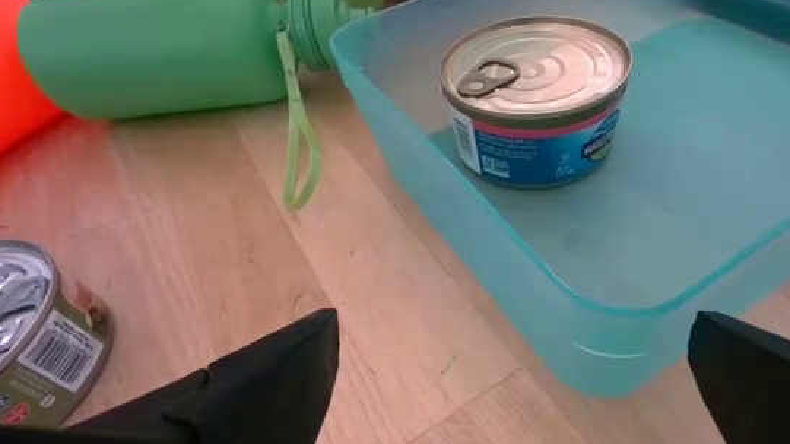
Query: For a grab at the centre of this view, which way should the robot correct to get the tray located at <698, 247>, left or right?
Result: right
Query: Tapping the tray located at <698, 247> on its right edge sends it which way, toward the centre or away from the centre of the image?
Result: toward the centre
